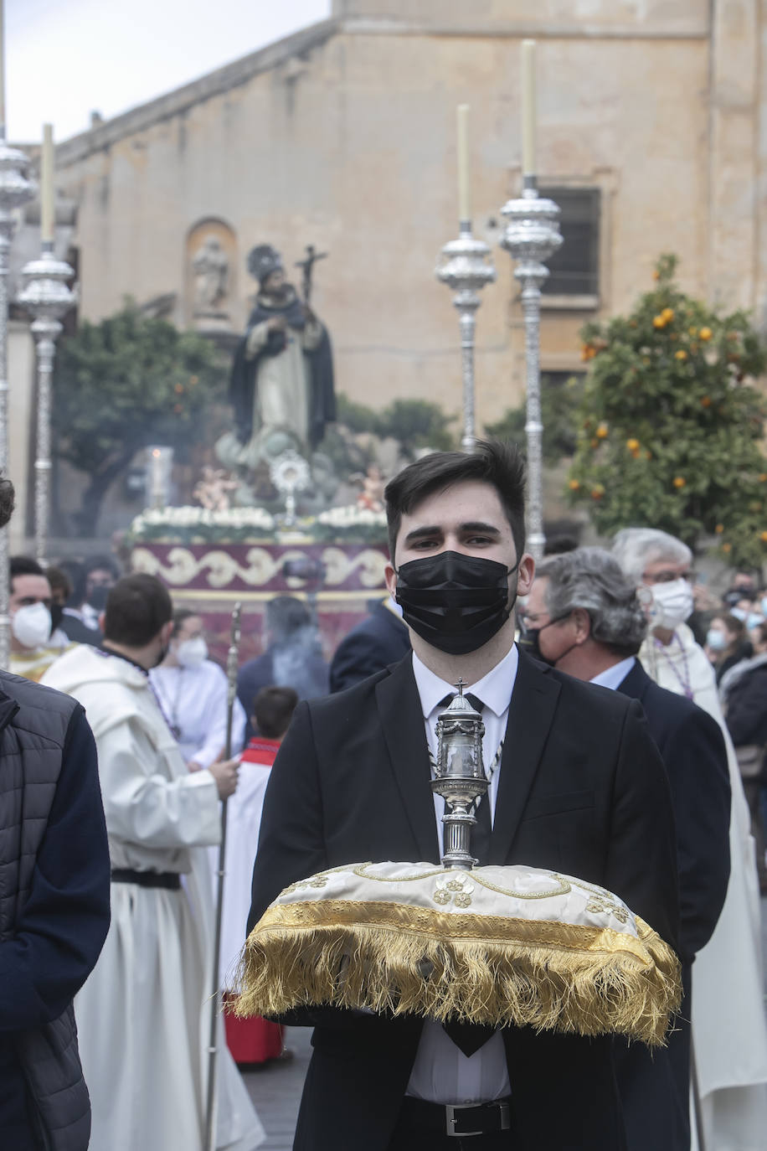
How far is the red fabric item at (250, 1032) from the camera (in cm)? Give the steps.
Opposite edges: (226, 1002), (278, 1058)
True size ~ 34.3 cm
Apparent size = sqrt((278 - 226)**2 + (1058 - 1002)**2) = 76 px
Focal length ~ 1600 px
Distance from the camera = focal length * true size / apparent size = 1600 * 34.3 / 76 = 722.1 cm
